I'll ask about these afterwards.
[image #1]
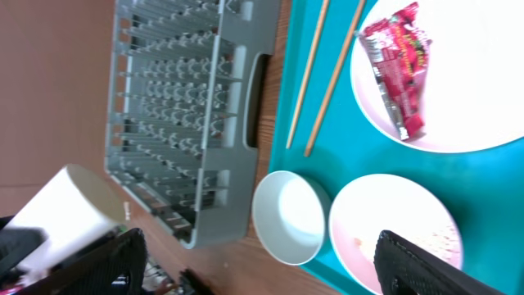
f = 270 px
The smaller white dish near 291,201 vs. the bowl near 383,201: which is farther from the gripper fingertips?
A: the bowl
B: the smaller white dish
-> B
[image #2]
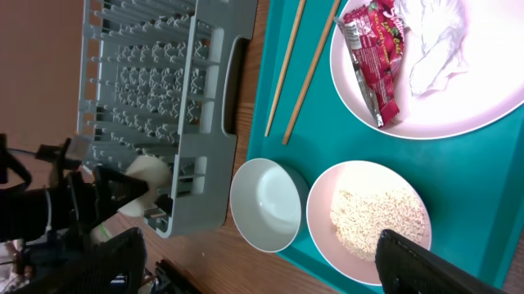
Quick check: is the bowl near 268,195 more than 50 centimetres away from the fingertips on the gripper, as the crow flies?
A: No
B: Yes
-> A
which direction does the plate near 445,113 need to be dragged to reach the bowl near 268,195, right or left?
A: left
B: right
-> A
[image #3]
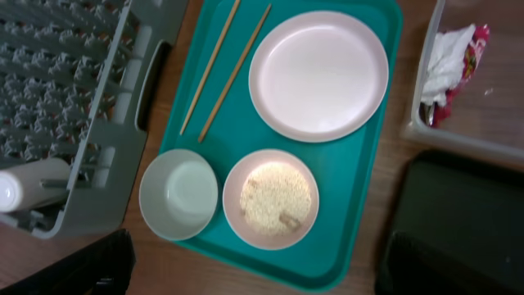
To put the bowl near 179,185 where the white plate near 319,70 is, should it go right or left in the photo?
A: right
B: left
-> A
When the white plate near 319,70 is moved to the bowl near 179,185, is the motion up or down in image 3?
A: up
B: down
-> B
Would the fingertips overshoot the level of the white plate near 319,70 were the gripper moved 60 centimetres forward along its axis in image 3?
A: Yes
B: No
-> A
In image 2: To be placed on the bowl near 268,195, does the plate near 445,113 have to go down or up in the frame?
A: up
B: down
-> B
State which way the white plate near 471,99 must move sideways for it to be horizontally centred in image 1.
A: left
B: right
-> A
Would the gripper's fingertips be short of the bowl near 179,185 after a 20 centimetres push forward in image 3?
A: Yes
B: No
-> A
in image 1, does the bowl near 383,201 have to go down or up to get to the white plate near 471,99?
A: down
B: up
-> B
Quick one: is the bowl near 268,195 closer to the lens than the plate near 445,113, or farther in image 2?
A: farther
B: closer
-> A
